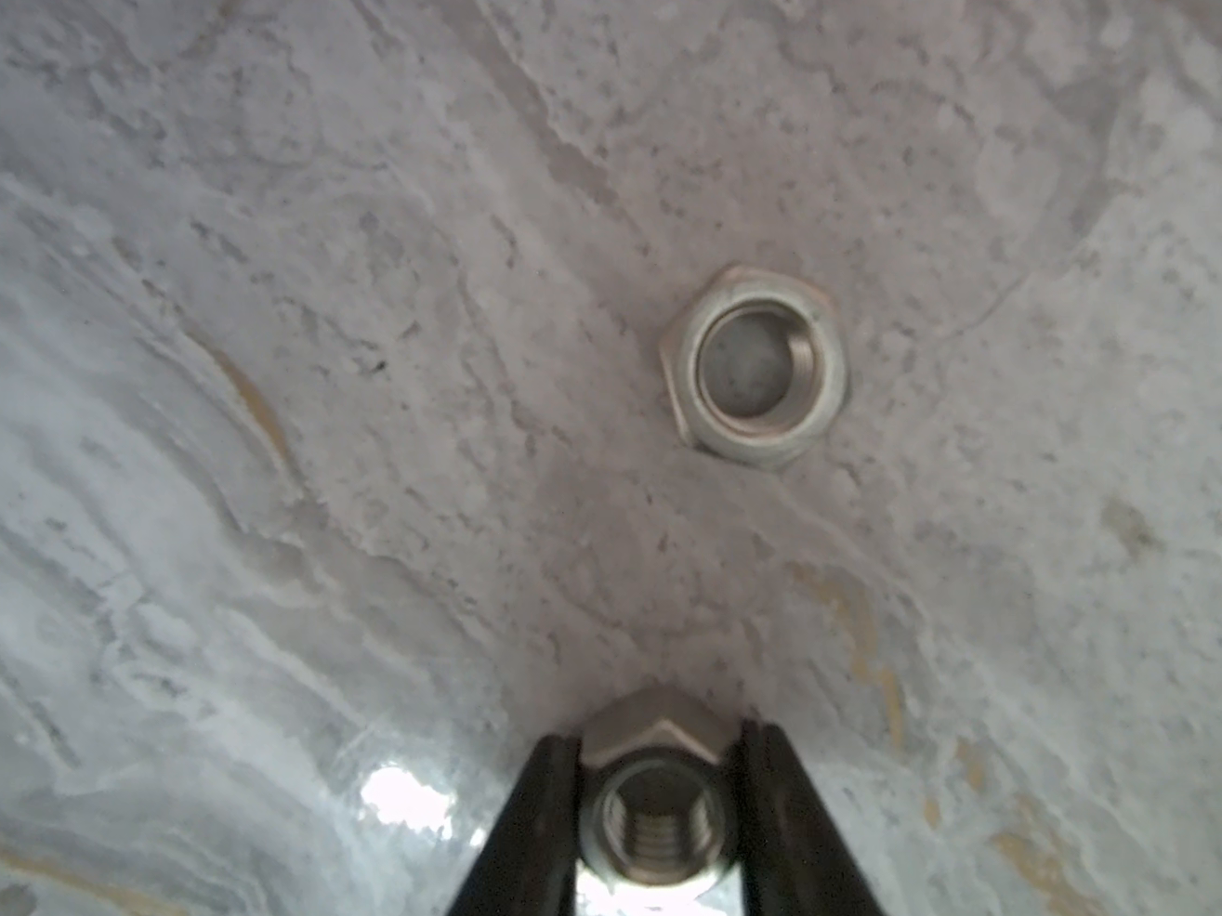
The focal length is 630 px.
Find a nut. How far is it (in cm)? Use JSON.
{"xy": [757, 436], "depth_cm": 8.2}
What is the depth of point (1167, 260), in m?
0.09
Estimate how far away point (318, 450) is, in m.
0.09
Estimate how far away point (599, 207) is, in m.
0.09
